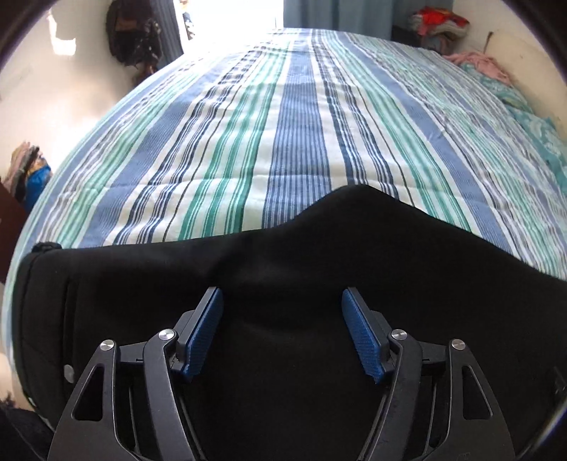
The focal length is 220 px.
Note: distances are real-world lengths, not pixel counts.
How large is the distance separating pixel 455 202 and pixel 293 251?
0.19 meters

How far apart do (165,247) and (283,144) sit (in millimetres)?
157

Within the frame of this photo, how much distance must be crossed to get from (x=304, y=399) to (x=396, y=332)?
57mm

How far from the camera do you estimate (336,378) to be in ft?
0.30

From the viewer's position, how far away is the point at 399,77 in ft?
1.32

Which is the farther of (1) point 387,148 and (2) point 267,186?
(1) point 387,148

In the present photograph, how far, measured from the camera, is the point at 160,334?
0.07m

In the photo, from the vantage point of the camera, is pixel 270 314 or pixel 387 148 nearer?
pixel 270 314

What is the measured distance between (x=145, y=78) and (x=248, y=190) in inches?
98.99

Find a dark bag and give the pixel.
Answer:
(130, 35)

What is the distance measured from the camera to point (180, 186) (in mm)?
190

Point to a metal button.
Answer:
[68,371]

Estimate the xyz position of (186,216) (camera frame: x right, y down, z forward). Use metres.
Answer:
(-0.078, -0.015, 0.169)

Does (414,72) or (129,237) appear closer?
(129,237)

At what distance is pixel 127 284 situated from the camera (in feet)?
0.33

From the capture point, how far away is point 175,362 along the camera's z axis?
62 millimetres

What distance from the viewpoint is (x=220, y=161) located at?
8.08 inches

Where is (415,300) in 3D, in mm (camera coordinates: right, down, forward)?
(79, 38, 107)

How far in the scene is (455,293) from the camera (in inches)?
4.04
